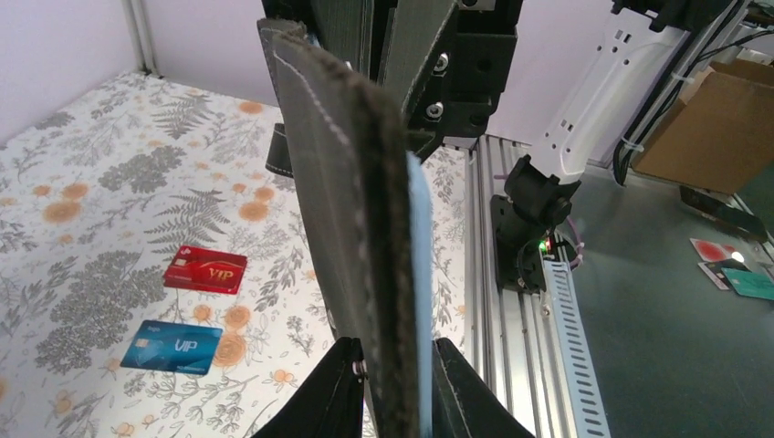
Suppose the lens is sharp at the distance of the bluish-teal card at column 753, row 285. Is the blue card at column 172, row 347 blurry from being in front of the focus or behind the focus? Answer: in front of the focus
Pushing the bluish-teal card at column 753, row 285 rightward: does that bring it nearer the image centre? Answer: no
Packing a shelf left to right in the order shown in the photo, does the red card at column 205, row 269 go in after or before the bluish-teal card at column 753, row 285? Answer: before
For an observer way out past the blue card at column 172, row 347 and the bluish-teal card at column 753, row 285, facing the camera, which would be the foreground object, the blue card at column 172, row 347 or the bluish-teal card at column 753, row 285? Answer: the bluish-teal card
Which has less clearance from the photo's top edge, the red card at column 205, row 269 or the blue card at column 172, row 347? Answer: the red card
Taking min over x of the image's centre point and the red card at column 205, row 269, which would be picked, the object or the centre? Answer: the object
